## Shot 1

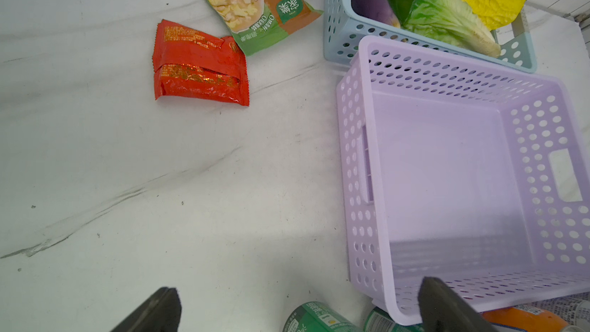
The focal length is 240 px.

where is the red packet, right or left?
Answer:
Left
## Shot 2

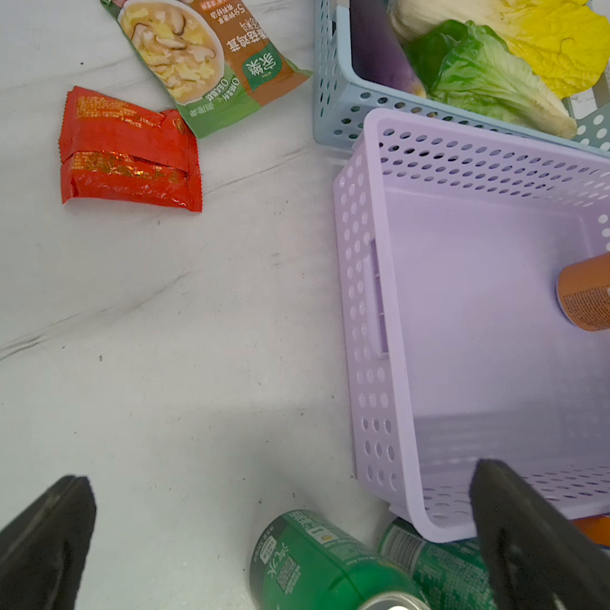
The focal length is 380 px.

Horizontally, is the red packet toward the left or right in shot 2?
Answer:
Left
